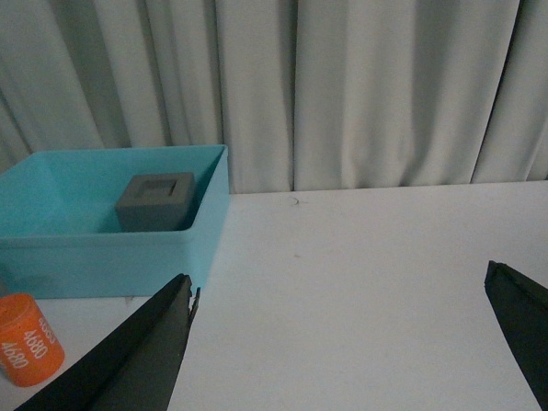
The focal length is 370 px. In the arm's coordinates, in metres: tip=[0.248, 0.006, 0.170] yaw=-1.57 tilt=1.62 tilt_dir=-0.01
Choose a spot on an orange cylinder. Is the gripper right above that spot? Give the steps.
Orange cylinder: at (25, 340)
Going straight down, the gripper lands: below the image
Offset right in the image ≈ -0.261 m
Offset up in the image ≈ 0.154 m
Image right, in the arm's axes = (cos(yaw), sin(yaw)) = (cos(-1.57), sin(-1.57)) = (0.001, -1.000)
Image up, in the arm's axes = (-sin(yaw), cos(yaw)) = (1.000, 0.001)
Move = offset right × image right + offset up × image up = -0.261 × (0.001, -1.000) + 0.154 × (1.000, 0.001) = (0.154, 0.261) m
New position = tip + move = (0.248, 0.006) + (0.154, 0.261) = (0.402, 0.267) m
Distance to move = √(0.154² + 0.261²) = 0.303 m
Lined up (within 0.02 m)? 0.303 ≥ 0.02, so no
